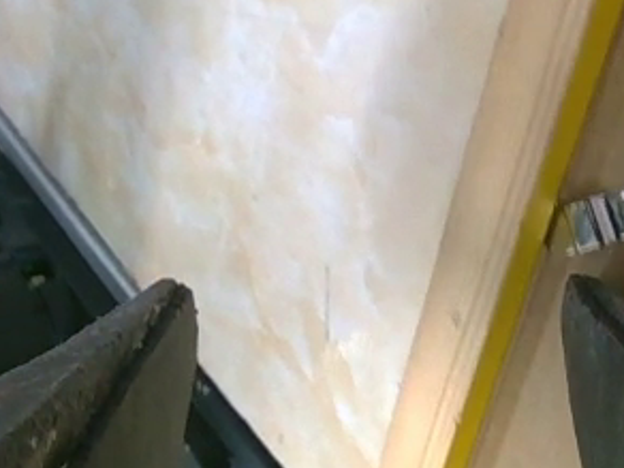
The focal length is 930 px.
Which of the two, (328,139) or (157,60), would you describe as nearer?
(328,139)

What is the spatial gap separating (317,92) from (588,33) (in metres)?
0.09

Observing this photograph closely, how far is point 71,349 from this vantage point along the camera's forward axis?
117 millimetres

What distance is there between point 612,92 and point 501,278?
0.122 ft

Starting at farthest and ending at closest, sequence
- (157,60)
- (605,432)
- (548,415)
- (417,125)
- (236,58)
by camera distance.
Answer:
(157,60) > (236,58) > (417,125) > (548,415) > (605,432)

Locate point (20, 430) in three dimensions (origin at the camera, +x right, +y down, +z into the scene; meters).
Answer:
(-0.027, 0.018, 0.091)

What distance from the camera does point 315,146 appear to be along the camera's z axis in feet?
0.71

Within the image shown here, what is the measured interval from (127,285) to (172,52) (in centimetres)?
8.7

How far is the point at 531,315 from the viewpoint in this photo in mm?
158

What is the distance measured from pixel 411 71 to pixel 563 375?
0.07 metres

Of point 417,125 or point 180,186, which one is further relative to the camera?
point 180,186

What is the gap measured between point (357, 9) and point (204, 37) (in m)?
0.06

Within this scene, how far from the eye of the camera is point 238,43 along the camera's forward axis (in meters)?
0.23

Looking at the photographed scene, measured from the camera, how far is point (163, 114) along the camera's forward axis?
0.27m

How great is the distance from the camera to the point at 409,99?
0.19 meters

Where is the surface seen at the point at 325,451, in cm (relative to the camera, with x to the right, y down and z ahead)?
(0.4, 5.5, 24.1)

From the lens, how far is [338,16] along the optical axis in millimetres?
198

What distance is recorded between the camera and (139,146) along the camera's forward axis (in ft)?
0.93

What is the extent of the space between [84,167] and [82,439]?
23.0cm

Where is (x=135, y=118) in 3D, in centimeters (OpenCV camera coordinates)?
(-5.3, -3.5, 28.4)

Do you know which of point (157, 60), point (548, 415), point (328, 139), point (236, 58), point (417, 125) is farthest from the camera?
point (157, 60)

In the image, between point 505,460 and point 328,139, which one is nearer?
point 505,460

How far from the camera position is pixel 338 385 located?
230 mm
